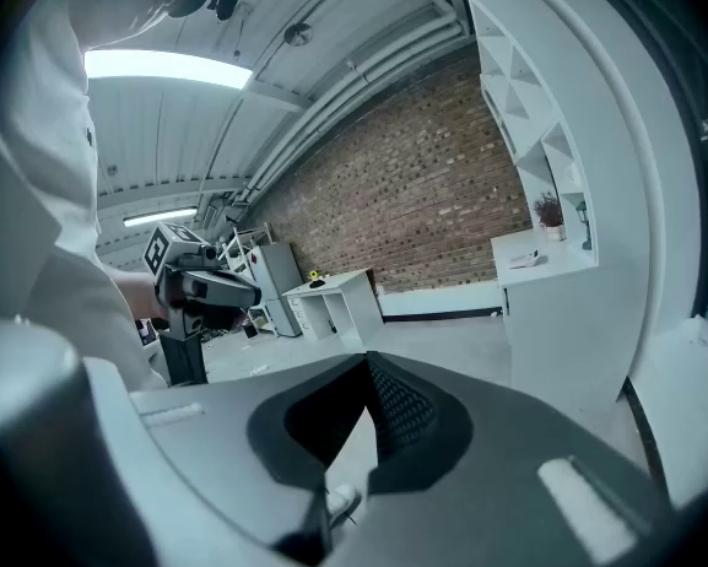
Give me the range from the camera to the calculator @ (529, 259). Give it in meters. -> 0.57 metres
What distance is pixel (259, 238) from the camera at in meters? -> 3.48 metres
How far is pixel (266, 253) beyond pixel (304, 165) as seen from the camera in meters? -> 0.50 metres
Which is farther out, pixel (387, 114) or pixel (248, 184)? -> pixel (248, 184)
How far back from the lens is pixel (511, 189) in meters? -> 1.12 metres
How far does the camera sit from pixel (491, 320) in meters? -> 1.52 metres
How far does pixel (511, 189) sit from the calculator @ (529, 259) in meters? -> 1.06 metres
